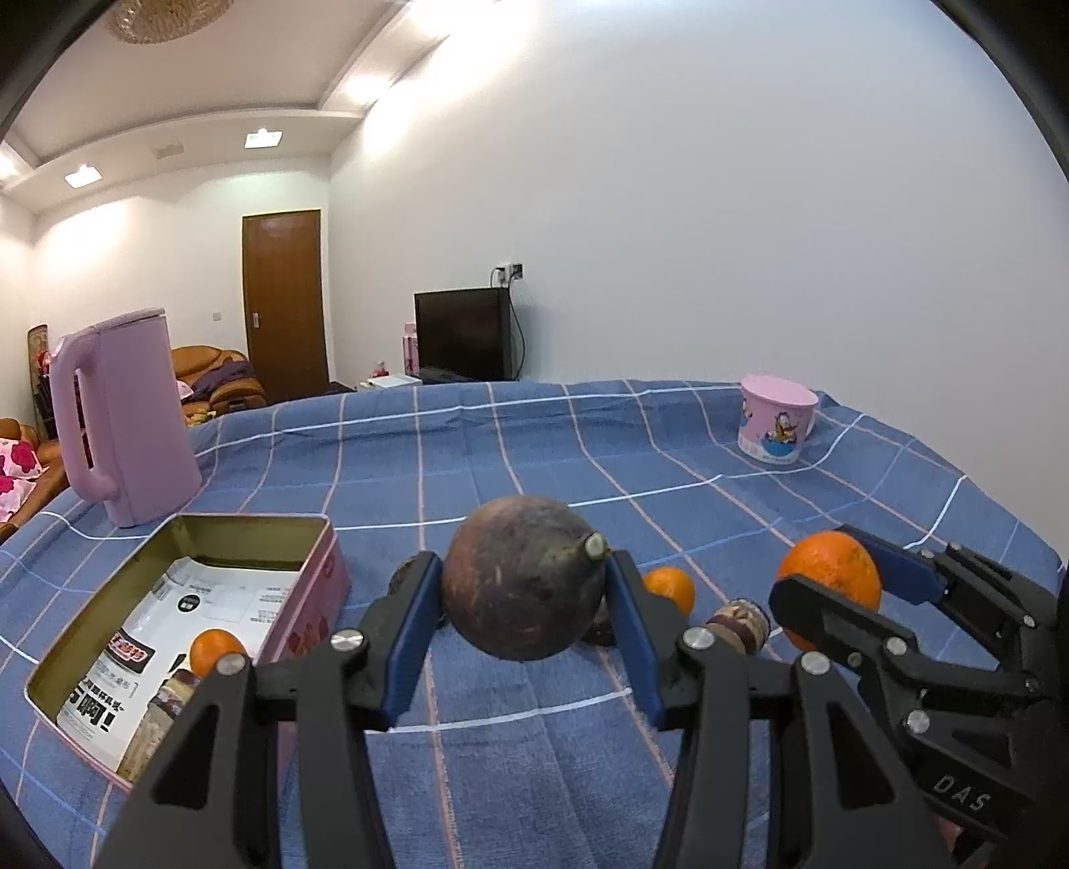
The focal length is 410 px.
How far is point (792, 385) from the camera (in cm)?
43.6
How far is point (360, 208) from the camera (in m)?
2.806
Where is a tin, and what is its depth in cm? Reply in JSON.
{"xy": [315, 605], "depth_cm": 18.5}
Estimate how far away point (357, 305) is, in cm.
322.9
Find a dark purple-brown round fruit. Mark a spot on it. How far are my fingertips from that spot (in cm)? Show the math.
Where the fingertips would meet: at (522, 563), depth ≈ 13.1 cm
Dark purple-brown round fruit: at (518, 579), depth ≈ 9.7 cm
Forward = object depth - fingertip depth = 9.7 - 13.1 = -3.4 cm
Right of the fingertips ≈ -0.1 cm
Down from the fingertips ≈ -0.5 cm
Distance = √(forward² + right² + down²) = √((-3.4)² + (-0.1)² + (-0.5)²) = 3.4 cm
